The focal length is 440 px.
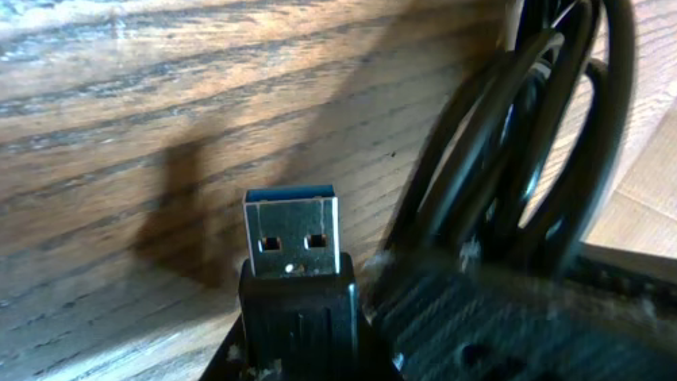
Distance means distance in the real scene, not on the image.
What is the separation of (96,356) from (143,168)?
37 mm

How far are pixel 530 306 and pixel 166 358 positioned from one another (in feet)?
0.23

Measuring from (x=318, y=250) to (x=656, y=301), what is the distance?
5.8 cm

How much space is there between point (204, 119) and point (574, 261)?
0.221 feet

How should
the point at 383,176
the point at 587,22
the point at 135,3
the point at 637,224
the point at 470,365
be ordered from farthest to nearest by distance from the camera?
the point at 637,224 > the point at 383,176 > the point at 587,22 > the point at 470,365 > the point at 135,3

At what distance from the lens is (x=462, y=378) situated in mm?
71

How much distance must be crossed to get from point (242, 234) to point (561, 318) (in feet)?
0.18

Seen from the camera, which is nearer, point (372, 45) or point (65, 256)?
point (65, 256)

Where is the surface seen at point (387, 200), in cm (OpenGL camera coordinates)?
(1.4, -0.3, -12.9)

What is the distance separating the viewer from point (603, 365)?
0.06m

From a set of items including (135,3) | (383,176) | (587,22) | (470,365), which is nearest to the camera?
(135,3)

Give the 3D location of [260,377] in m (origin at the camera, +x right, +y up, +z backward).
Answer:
(-0.014, -0.032, -0.076)

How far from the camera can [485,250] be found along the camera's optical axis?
80 mm

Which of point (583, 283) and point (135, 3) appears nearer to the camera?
point (135, 3)

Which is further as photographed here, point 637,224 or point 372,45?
point 637,224

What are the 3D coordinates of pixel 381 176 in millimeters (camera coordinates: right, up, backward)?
(11, 4, -118)

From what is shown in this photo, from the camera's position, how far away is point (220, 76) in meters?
0.06

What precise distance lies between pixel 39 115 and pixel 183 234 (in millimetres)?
32

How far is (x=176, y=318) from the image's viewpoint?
85 millimetres

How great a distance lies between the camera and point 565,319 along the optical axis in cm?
6.3

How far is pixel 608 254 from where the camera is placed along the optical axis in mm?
85

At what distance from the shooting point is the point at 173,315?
84mm

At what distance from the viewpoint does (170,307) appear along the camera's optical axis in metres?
0.08
